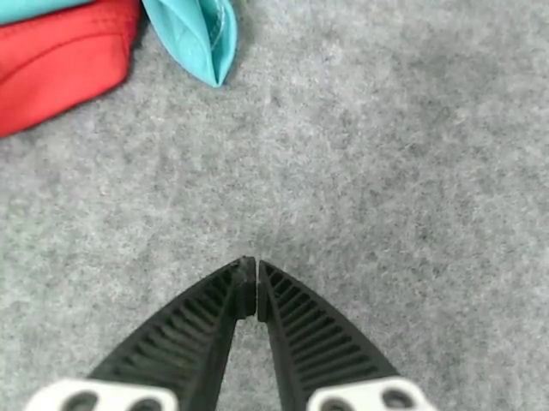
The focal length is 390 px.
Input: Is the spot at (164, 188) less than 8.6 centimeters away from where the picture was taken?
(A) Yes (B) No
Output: B
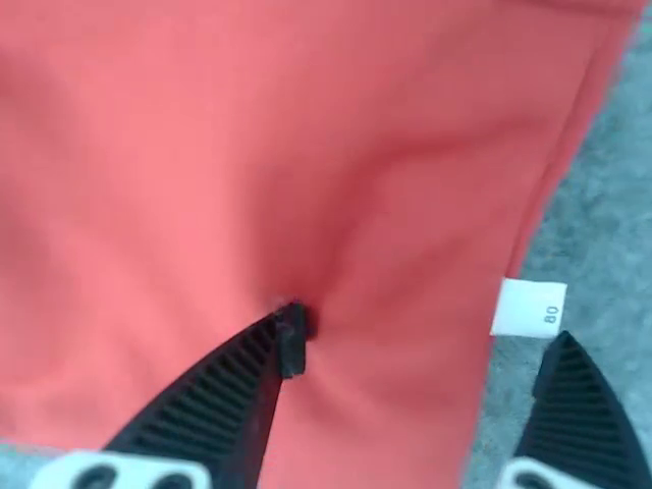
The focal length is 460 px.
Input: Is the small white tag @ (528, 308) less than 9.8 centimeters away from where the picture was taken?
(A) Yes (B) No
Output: B
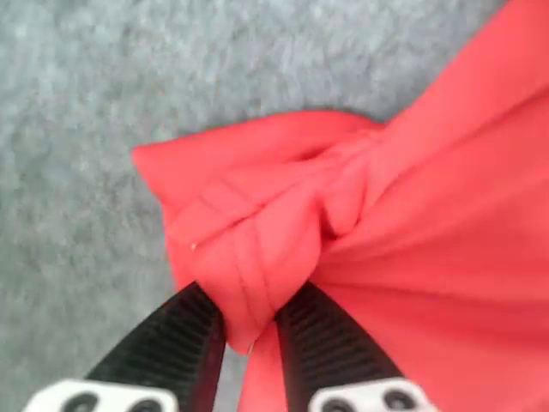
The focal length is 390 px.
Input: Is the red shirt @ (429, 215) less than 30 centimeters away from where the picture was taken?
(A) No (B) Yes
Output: B
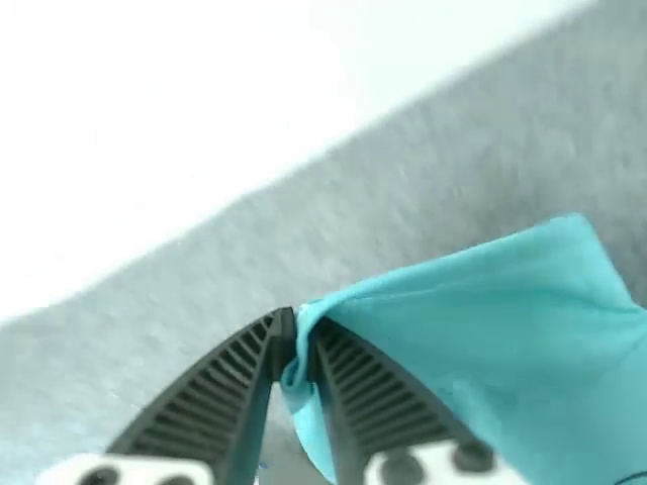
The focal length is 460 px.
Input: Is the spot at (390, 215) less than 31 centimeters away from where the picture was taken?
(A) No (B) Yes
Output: A
